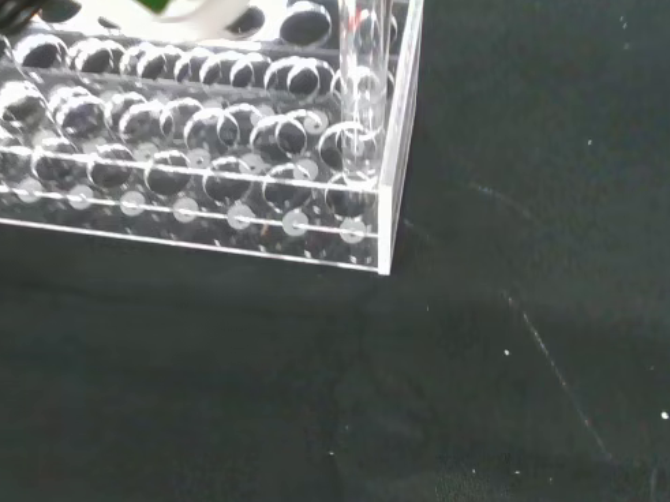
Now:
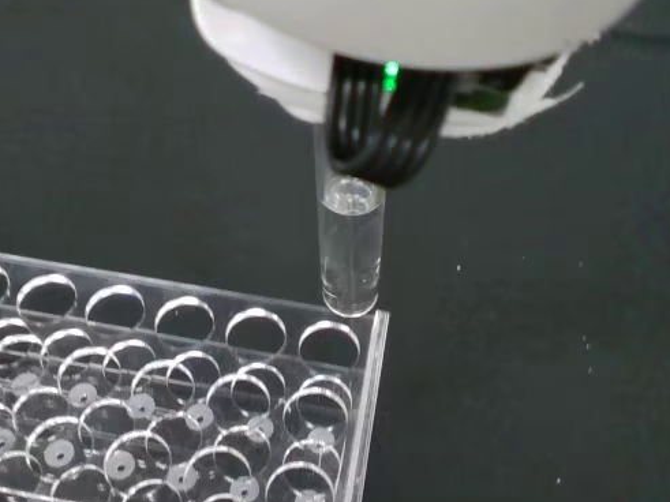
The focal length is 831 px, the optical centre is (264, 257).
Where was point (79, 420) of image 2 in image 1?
[160, 118]
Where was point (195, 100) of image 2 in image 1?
out of view
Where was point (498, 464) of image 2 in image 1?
[534, 132]
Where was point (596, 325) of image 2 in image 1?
[638, 2]
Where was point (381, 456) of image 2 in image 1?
[427, 132]
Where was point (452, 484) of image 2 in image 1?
[491, 152]
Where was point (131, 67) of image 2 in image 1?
out of view
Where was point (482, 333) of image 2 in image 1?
[526, 18]
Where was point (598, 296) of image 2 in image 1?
out of view
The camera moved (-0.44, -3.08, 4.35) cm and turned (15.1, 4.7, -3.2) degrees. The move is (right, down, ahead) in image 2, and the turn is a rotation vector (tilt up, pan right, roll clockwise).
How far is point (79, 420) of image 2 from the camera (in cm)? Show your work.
Match in image 1: (160, 118)
Lens distortion: small
With the camera's turn undone = (160, 118) rotated by (-15.1, -4.7, 3.2) degrees = (93, 331)
Parallax in y = 331 - 420 = -89 px
Pixels from centre = 331 - 257 = 74 px
Depth = (focal length · move down - pixels from centre · move ahead) / parallax = (831 · (-3.08) - 74 · 4.35) / (-89) = (-2559.48 - 321.9) / (-89) = -2881.38 / (-89) = 32.4 cm
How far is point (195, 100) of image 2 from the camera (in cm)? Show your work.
Match in image 1: out of view, so can't triangulate
Depth by eye ≈ 43.7 cm
